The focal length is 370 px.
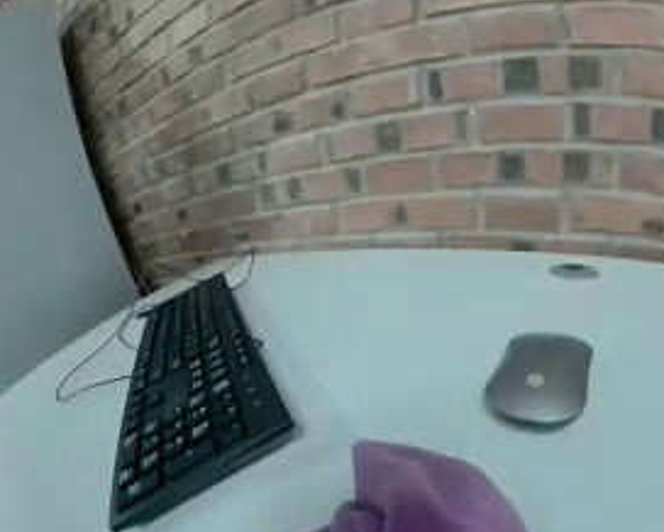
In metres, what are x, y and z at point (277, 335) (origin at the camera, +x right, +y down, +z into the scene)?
(-0.058, 0.070, 0.391)

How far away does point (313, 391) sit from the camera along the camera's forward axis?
27.1cm

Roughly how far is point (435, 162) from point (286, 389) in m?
0.401

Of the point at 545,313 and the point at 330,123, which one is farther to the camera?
the point at 330,123

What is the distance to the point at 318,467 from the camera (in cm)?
19.2

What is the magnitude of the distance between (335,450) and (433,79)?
19.43 inches

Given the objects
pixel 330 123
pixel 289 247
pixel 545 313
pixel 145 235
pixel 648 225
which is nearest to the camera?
pixel 545 313

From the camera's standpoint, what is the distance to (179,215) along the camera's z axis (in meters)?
0.927

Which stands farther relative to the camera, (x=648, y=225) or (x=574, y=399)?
(x=648, y=225)

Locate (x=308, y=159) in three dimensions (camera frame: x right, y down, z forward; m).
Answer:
(-0.041, -0.179, 0.666)

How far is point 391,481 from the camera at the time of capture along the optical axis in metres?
0.105

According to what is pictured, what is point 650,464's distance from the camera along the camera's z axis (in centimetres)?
12.0

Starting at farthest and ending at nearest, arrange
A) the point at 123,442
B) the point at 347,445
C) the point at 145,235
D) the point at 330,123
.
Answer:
the point at 145,235 → the point at 330,123 → the point at 123,442 → the point at 347,445

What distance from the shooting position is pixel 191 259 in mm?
965

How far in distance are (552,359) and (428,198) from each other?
395mm

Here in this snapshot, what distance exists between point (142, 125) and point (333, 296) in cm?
71.6

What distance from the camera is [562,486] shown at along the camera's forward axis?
0.129 m

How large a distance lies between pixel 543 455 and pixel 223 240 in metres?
0.812

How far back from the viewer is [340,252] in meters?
0.662

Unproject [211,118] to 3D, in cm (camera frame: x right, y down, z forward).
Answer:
(-23.7, -28.9, 76.1)

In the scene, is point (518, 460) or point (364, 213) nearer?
point (518, 460)

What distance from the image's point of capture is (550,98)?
0.424m

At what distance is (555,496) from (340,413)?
0.148 m
